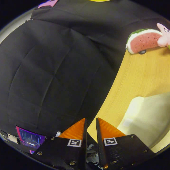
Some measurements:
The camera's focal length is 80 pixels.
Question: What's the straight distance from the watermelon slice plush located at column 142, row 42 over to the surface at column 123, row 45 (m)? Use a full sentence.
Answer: The Euclidean distance from the watermelon slice plush located at column 142, row 42 to the surface at column 123, row 45 measures 0.382 meters.

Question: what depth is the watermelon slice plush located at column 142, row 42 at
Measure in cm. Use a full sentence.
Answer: The watermelon slice plush located at column 142, row 42 has a depth from the camera of 25.7 centimeters.

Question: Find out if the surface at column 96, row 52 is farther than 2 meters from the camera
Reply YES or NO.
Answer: NO

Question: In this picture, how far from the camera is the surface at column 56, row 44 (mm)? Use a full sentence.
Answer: The surface at column 56, row 44 lies at roughly 650 millimeters from the camera.

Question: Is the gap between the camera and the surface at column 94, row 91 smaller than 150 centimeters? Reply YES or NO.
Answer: YES

